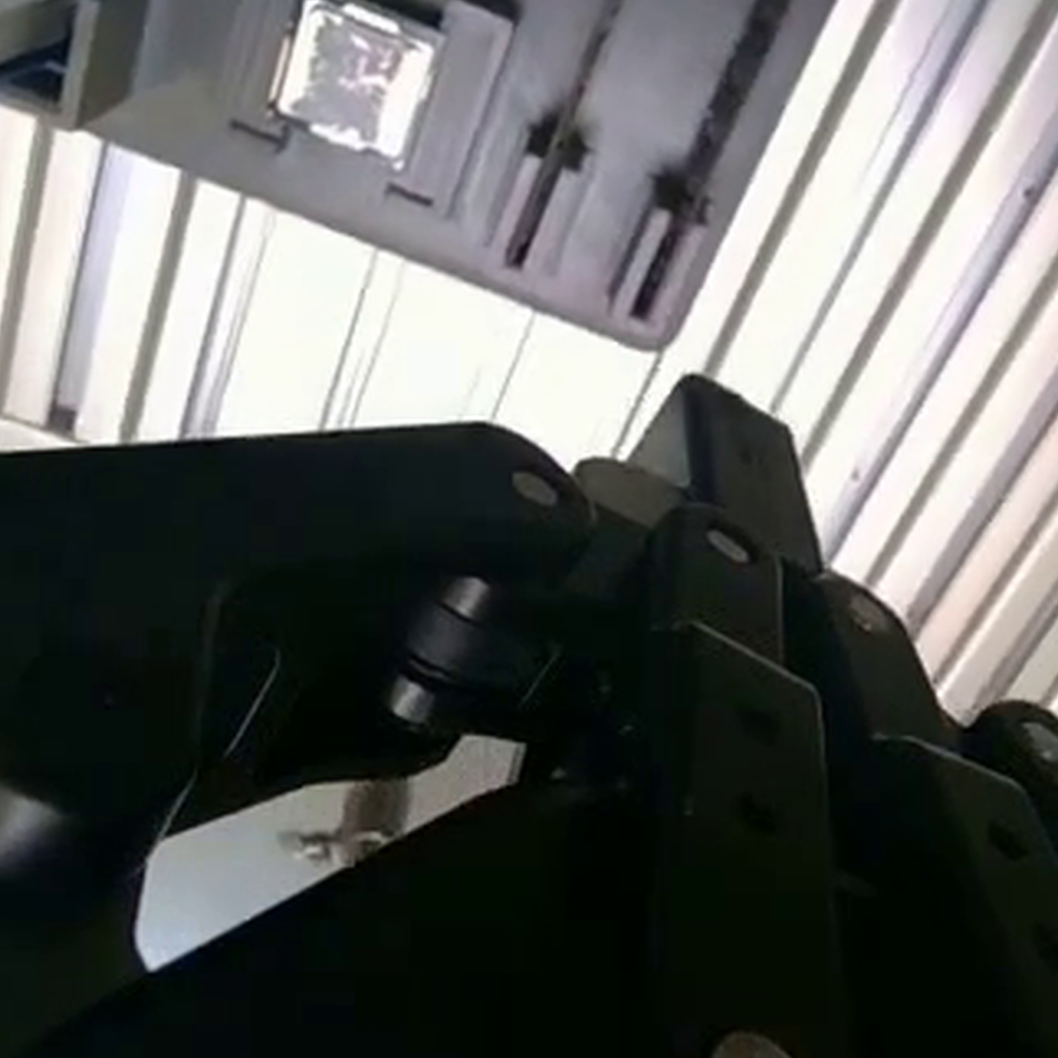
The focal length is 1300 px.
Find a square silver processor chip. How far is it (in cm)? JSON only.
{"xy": [353, 87], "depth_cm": 32.7}
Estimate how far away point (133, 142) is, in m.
0.346
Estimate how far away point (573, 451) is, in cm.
40.2
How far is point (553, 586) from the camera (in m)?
0.109
